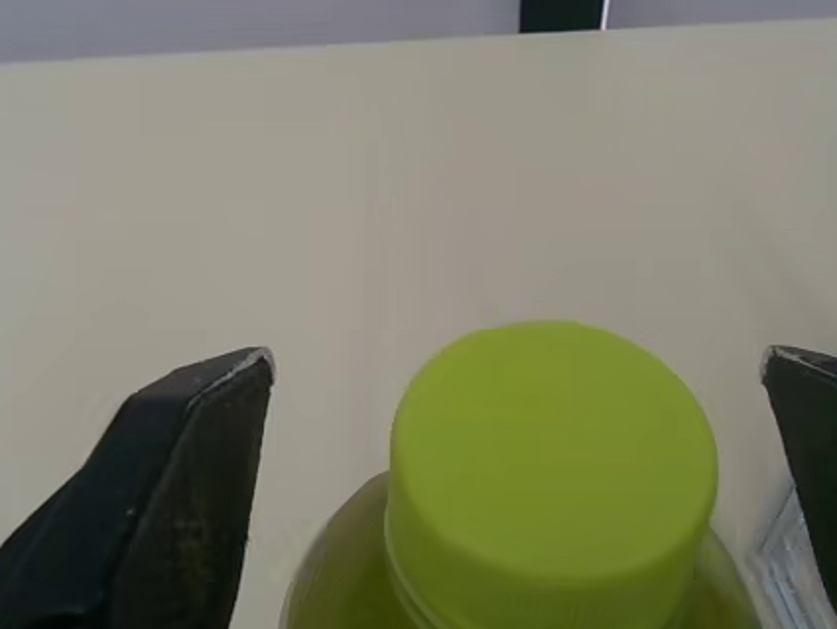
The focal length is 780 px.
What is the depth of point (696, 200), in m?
0.359
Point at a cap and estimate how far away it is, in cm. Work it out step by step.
Position in the image: (552, 489)
Opposite edges: (388, 493), (709, 512)
Apparent span = √((709 − 388)² + (512 − 493)²) = 322 px
True span ≈ 2.6 cm
Depth = focal length × true span / apparent span = 780 × 2.6 / 322 = 6.3 cm
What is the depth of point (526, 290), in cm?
31.2
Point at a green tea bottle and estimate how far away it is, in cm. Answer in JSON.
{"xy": [524, 602], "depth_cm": 6.0}
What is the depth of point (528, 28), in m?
0.643
